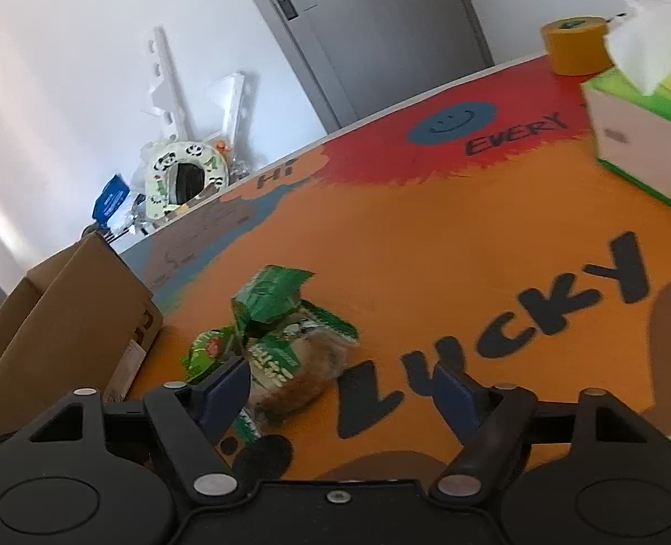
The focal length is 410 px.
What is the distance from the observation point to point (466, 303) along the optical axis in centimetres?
21.1

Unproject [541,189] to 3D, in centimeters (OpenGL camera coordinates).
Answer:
(13.7, 5.5, -25.0)

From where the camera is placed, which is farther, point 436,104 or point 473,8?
point 473,8

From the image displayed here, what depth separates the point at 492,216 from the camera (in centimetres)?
25.3

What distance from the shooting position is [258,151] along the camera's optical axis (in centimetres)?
195.9

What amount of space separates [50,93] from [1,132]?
472 mm

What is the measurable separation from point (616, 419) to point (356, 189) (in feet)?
1.044

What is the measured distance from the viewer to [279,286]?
0.241 meters

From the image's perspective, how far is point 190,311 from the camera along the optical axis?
1.133ft

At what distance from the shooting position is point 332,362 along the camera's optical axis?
210mm

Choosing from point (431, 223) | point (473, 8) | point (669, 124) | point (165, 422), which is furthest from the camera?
point (473, 8)

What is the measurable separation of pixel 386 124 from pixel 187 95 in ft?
5.394

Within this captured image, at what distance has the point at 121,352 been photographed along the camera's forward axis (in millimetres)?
282

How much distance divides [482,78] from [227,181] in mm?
1449

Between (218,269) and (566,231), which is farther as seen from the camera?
(218,269)

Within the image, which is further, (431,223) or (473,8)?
(473,8)

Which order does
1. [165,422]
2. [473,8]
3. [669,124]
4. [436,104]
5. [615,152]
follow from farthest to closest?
[473,8]
[436,104]
[615,152]
[669,124]
[165,422]

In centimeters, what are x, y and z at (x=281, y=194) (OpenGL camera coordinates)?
(-6.0, 8.5, -44.7)

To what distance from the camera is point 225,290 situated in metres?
0.343

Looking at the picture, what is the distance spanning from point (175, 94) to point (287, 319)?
6.039 feet

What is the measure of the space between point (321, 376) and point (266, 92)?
1845 mm

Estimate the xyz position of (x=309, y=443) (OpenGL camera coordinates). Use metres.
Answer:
(-0.013, -0.083, -0.190)

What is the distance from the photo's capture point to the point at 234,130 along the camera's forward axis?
177.3cm
